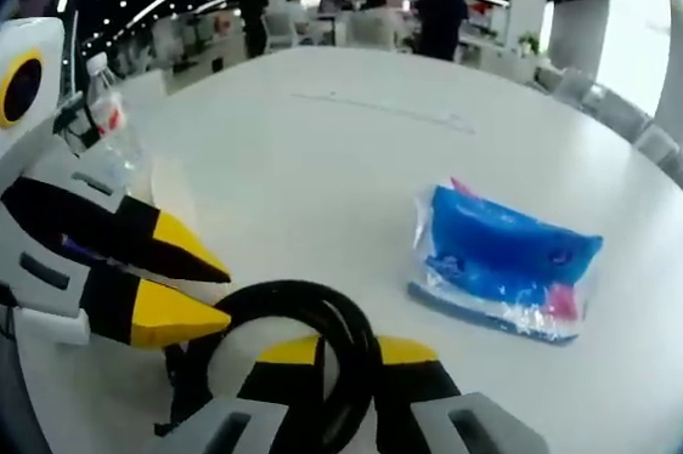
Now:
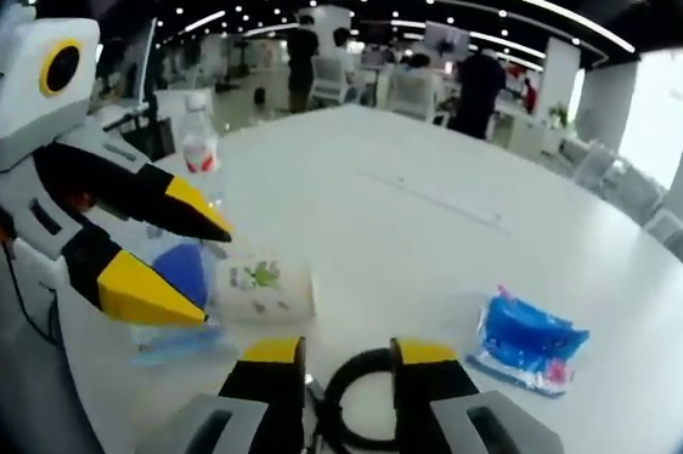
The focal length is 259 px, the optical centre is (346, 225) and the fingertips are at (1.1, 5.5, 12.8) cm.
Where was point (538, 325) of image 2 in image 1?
[522, 230]
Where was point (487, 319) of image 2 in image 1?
[433, 223]
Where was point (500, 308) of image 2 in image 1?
[450, 205]
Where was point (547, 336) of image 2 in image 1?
[540, 248]
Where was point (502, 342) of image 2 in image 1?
[467, 262]
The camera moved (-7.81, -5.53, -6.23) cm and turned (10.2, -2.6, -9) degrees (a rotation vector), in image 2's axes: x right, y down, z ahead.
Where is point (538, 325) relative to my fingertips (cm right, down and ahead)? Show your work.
Same point in image 1: (522, 230)
Lens distortion: too large to triangulate
Estimated depth ≈ 19.0 cm
Right of the camera ≈ 19.3 cm
Down from the camera ≈ 10.0 cm
Offset = (right, down, depth) - fingertips = (19.3, 10.0, 19.0) - (1.1, 5.5, 12.8) = (18.2, 4.5, 6.2) cm
Would closing now pinch that exact spot? no
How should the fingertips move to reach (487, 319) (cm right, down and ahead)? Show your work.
Same point in image 1: (433, 223)
Lens distortion: too large to triangulate
Estimated depth ≈ 21.1 cm
Right of the camera ≈ 13.7 cm
Down from the camera ≈ 9.1 cm
Offset = (right, down, depth) - fingertips = (13.7, 9.1, 21.1) - (1.1, 5.5, 12.8) = (12.6, 3.6, 8.3) cm
Would closing now pinch that exact spot? no
